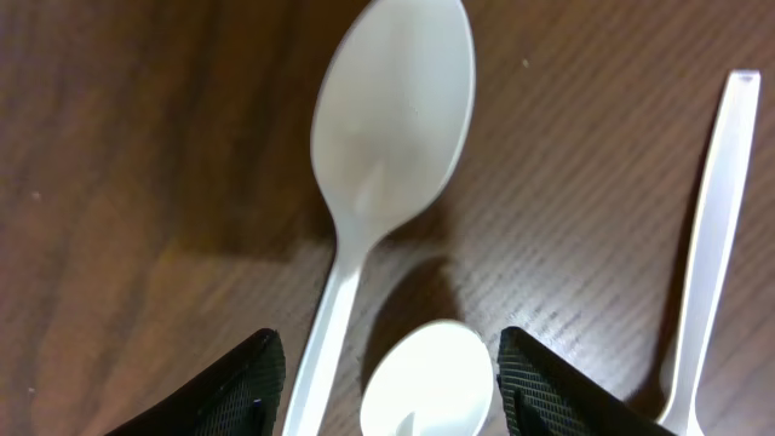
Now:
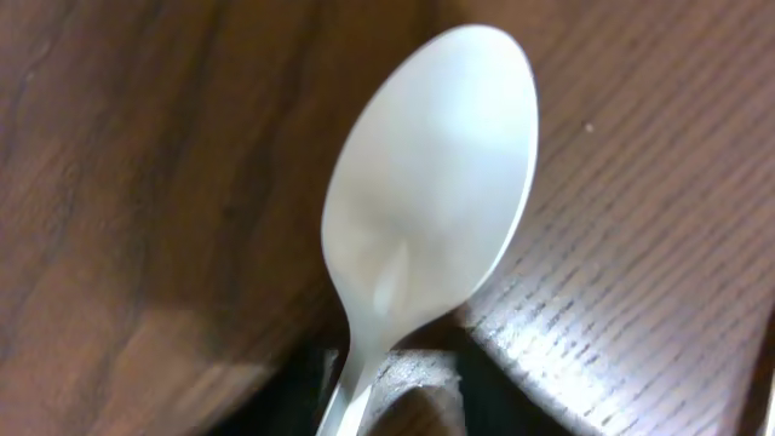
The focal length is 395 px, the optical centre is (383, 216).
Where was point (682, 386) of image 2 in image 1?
[615, 282]
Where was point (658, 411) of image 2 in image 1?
[596, 305]
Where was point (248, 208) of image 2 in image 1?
[253, 141]
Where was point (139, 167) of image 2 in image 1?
[165, 109]
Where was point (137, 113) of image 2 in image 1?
[162, 64]
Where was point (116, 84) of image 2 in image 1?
[145, 41]
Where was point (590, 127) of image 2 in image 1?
[526, 63]
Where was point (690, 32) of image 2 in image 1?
out of view
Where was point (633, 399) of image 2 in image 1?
[576, 294]
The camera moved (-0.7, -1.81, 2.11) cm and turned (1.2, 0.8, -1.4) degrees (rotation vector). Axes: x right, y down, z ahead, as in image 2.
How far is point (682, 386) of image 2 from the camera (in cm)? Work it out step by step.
In image 1: (615, 282)
Lens distortion: small
Corrected for the turn = (615, 282) rotated by (-1.2, -0.8, 1.4) degrees = (607, 296)
Disparity in y = 296 - 386 = -90 px
Pixels from centre = 296 - 216 = 80 px
Depth = (focal length · move down - pixels from centre · move ahead) / disparity = (395 · (-1.81) - 80 · 2.11) / (-90) = (-714.95 - 168.8) / (-90) = -883.75 / (-90) = 9.8 cm
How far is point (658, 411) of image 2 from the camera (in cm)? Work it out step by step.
In image 1: (596, 305)
Lens distortion: small
Corrected for the turn = (596, 305) rotated by (-1.2, -0.8, 1.4) degrees = (588, 318)
Disparity in y = 318 - 411 = -93 px
Pixels from centre = 318 - 216 = 102 px
Depth = (focal length · move down - pixels from centre · move ahead) / disparity = (395 · (-1.81) - 102 · 2.11) / (-93) = (-714.95 - 215.22) / (-93) = -930.17 / (-93) = 10.0 cm
